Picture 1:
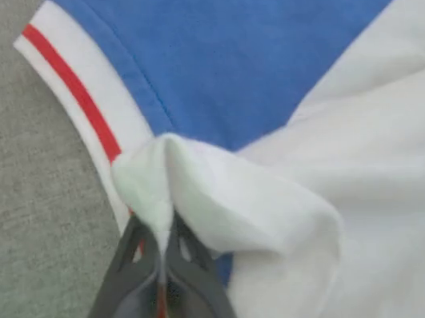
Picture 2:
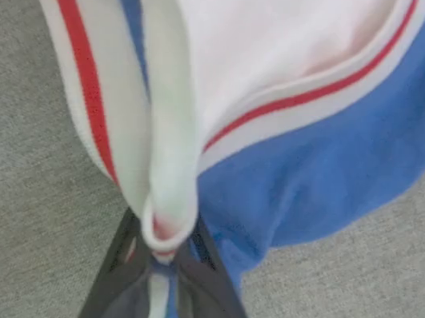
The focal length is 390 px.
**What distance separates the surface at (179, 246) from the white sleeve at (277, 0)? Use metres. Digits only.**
0.072

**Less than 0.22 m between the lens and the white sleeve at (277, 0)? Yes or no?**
Yes.

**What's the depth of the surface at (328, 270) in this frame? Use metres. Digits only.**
0.154

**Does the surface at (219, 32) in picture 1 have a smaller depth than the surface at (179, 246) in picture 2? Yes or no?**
No.

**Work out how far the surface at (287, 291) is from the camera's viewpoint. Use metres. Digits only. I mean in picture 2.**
0.153

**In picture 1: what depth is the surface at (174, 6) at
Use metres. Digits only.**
0.144

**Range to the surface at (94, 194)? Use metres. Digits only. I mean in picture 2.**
0.127

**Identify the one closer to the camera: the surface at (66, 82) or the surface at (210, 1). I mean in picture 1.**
surface at (66, 82)

